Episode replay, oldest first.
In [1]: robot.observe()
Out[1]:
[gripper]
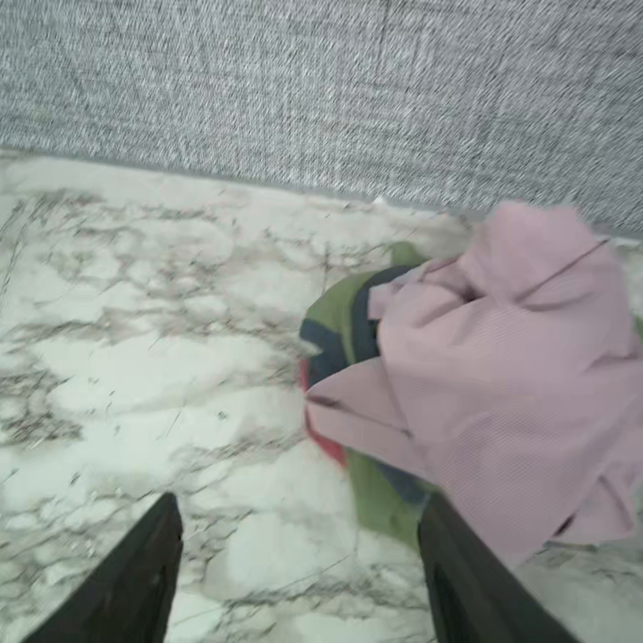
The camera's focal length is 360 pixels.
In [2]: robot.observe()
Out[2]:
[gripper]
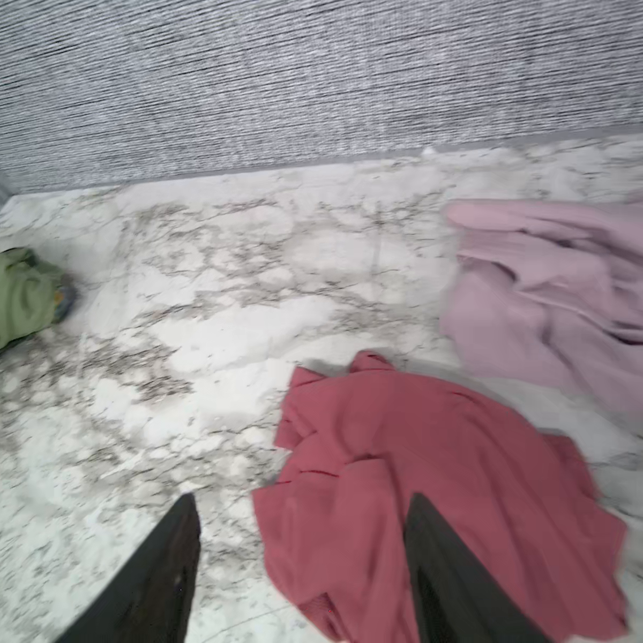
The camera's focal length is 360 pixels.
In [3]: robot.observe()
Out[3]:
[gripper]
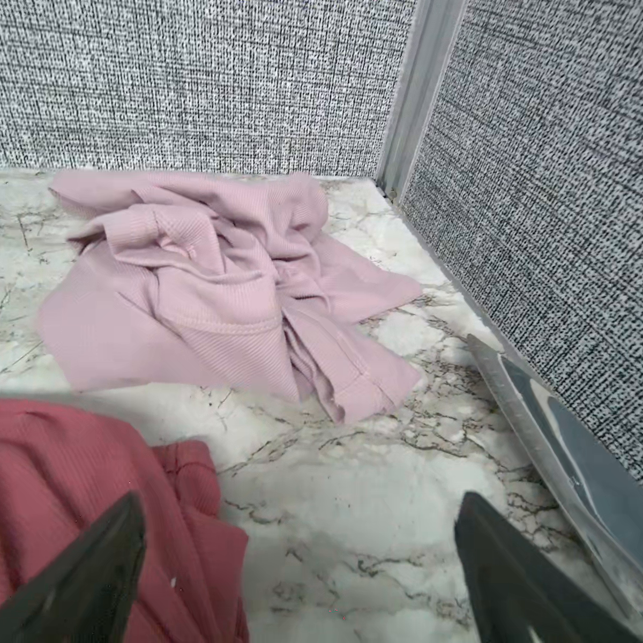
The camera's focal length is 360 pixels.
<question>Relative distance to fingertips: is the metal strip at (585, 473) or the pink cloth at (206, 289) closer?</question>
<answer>pink cloth</answer>
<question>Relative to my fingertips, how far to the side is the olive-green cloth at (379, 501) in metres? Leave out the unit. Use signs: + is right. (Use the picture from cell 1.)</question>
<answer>+0.051</answer>
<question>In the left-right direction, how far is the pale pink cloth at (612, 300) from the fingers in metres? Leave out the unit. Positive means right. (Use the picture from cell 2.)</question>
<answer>+0.208</answer>
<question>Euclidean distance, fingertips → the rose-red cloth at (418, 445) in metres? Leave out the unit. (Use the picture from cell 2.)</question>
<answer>0.174</answer>
